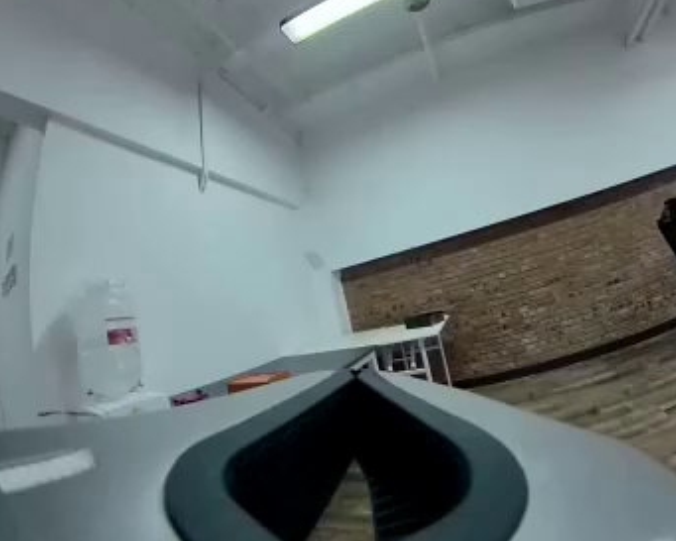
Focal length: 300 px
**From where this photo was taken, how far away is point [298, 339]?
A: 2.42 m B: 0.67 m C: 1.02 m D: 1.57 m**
A

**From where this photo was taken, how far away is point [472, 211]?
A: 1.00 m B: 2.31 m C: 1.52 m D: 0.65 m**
B

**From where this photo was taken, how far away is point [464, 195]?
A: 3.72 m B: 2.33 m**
B

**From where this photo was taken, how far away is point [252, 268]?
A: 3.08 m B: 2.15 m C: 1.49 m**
B

